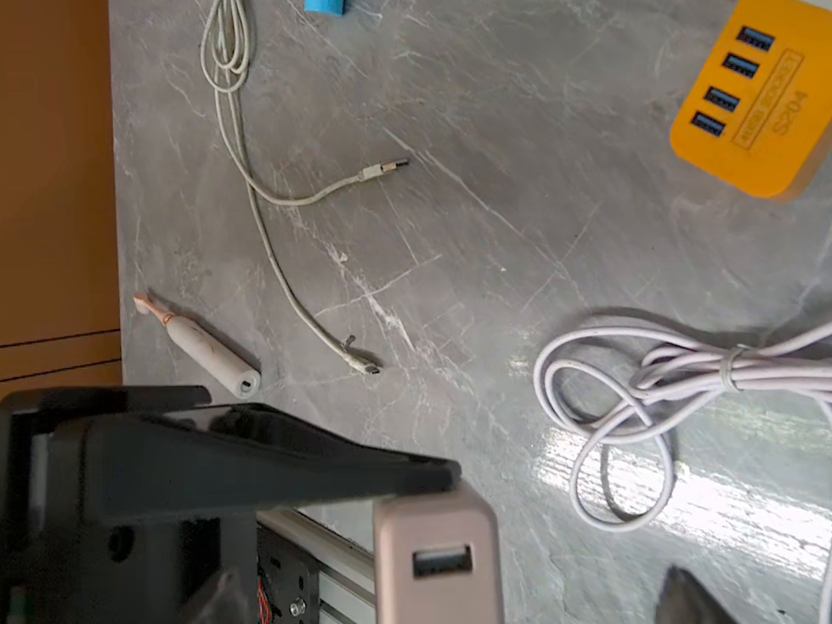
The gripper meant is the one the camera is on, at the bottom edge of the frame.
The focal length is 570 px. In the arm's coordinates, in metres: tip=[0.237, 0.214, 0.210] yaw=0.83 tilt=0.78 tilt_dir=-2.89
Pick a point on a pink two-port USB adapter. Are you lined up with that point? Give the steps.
Pink two-port USB adapter: at (440, 607)
Where the gripper would land if it went straight down: (736, 386)
Error right in the picture ≈ -0.016 m
Error up in the picture ≈ -0.015 m
Picture right, in the arm's axes = (cos(yaw), sin(yaw)) = (cos(0.83), sin(0.83)) = (0.675, 0.738)
Picture up, in the arm's axes = (-sin(yaw), cos(yaw)) = (-0.738, 0.675)
Move = error right × picture right + error up × picture up = -0.016 × (0.675, 0.738) + (-0.015) × (-0.738, 0.675) = (0.000, -0.022) m
Target = tip + move = (0.237, 0.214) + (0.000, -0.022) = (0.237, 0.192) m
Distance to move = √(0.000² + (-0.022)²) = 0.022 m
Lined up (within 0.02 m)? 0.022 ≥ 0.02, so no
